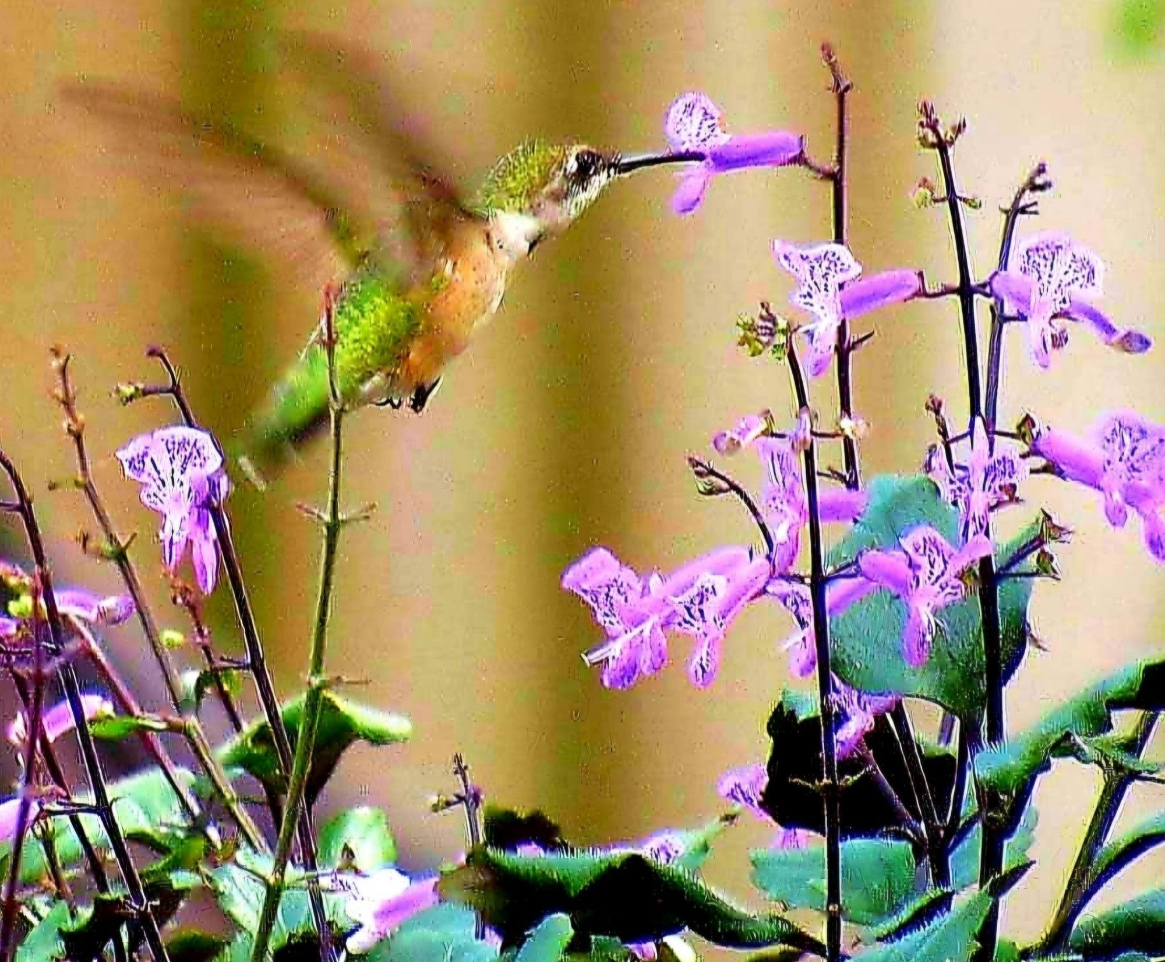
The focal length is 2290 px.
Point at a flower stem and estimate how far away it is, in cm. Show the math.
Pixel: (823, 668)
Edges: (791, 341), (837, 957)
Apparent size = sqrt((837 - 791)^2 + (957 - 341)^2) = 618 px
Physical size: about 8.0 cm
Depth = focal length * physical size / apparent size = 2290 * 8.0 / 618 = 29.6 cm
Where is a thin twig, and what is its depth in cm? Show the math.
Pixel: (149, 627)
Edges: (55, 347), (261, 851)
Apparent size = sqrt((261 - 55)^2 + (851 - 347)^2) = 544 px
Physical size: about 7.4 cm
Depth = focal length * physical size / apparent size = 2290 * 7.4 / 544 = 31.2 cm
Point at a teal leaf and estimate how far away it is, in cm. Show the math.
Pixel: (603, 897)
Edges: (442, 876), (813, 943)
Apparent size = sqrt((813 - 442)^2 + (943 - 876)^2) = 377 px
Physical size: about 5.0 cm
Depth = focal length * physical size / apparent size = 2290 * 5.0 / 377 = 30.4 cm
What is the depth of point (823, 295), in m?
0.32
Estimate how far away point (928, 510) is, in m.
0.32
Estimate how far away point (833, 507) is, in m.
0.33
